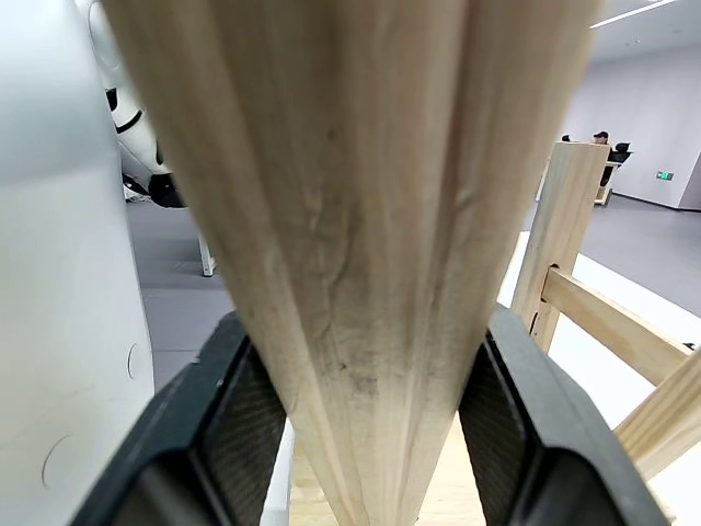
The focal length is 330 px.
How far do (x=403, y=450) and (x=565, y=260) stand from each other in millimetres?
260

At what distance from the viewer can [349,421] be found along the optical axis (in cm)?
7.1

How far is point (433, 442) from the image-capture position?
82 mm

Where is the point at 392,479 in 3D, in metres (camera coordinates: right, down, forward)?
(0.008, 0.053, 0.089)

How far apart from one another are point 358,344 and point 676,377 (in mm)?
209

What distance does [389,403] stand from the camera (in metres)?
0.07

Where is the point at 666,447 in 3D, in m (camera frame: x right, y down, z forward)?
(0.174, 0.096, 0.187)

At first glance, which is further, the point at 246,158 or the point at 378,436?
the point at 378,436

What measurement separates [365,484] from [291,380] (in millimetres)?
46

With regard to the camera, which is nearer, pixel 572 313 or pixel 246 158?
pixel 246 158

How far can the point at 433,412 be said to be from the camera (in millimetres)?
72

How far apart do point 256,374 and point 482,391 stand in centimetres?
4.4

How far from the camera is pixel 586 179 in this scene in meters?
0.25

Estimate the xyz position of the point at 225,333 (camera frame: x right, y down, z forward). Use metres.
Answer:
(-0.028, 0.011, 0.067)

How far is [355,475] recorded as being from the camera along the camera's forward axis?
87mm

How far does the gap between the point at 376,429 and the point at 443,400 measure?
1.6cm

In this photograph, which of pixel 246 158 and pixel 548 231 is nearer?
pixel 246 158

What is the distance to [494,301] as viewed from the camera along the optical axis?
0.06 m

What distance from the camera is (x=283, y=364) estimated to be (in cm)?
6.3

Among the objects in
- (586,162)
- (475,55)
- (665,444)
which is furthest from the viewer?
(586,162)

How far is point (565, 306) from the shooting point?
26.6 cm

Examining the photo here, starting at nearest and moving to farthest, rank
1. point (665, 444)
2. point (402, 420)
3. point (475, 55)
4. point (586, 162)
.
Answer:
point (475, 55) < point (402, 420) < point (665, 444) < point (586, 162)

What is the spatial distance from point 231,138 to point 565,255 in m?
0.30
